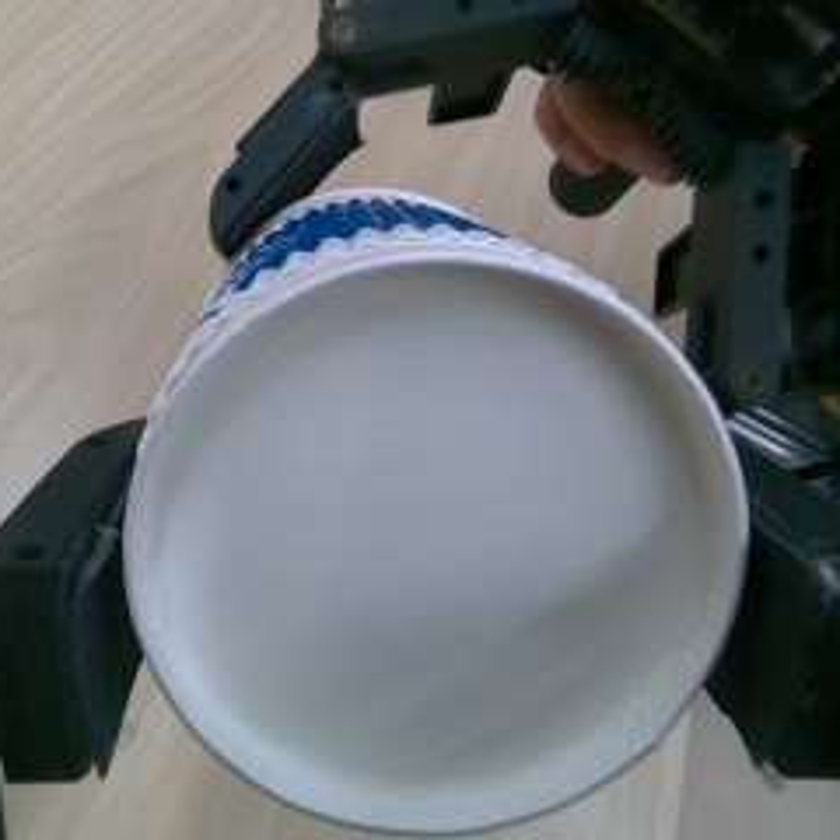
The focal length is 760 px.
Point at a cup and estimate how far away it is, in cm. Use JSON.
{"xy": [435, 533], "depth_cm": 7.5}
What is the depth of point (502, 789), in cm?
7.8
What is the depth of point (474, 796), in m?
0.078
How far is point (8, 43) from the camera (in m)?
0.303
